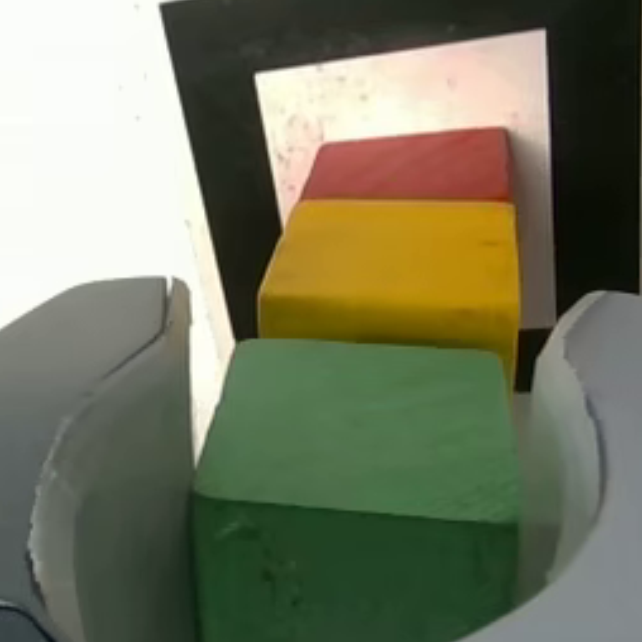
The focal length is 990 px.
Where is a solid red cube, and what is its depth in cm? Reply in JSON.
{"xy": [443, 165], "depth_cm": 20.0}
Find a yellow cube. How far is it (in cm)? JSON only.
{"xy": [365, 271], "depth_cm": 16.2}
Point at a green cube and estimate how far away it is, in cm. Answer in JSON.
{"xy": [355, 478], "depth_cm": 12.1}
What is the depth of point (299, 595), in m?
0.122
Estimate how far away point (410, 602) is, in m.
0.119
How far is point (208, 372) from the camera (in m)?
0.267
